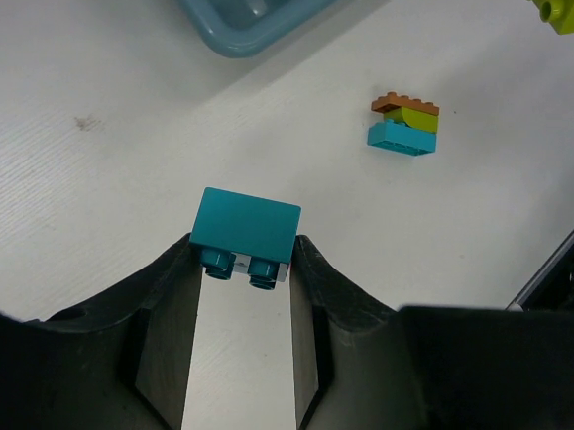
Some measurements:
the cyan-blue brick width ... 31 mm.
depth to the cyan-blue brick ... 119 mm.
